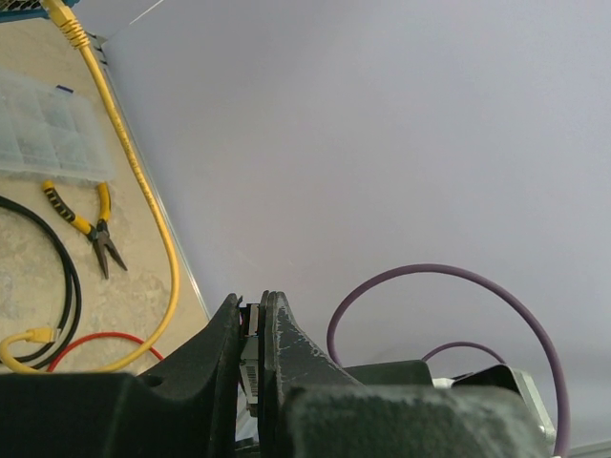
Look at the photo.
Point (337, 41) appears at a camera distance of 70.8 cm.
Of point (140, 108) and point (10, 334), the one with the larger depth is point (140, 108).
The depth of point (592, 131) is 61.8 cm.
